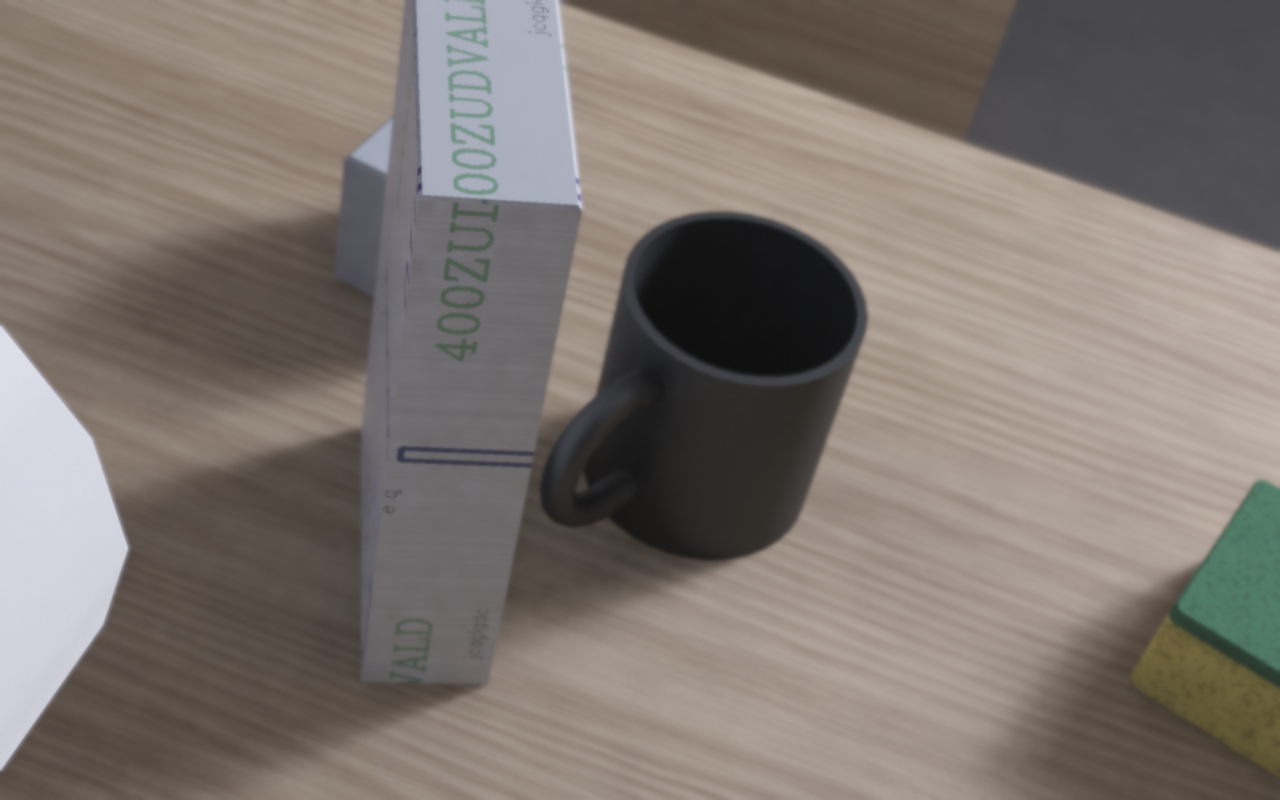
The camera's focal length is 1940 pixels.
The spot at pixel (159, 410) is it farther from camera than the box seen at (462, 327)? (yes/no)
yes

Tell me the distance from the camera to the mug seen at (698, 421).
around 53.3 cm

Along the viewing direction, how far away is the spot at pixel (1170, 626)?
around 54.7 cm

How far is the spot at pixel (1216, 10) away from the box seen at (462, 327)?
around 181.3 cm

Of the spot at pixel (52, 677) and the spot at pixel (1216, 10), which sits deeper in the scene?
the spot at pixel (1216, 10)

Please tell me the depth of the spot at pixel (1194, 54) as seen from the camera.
around 200.6 cm

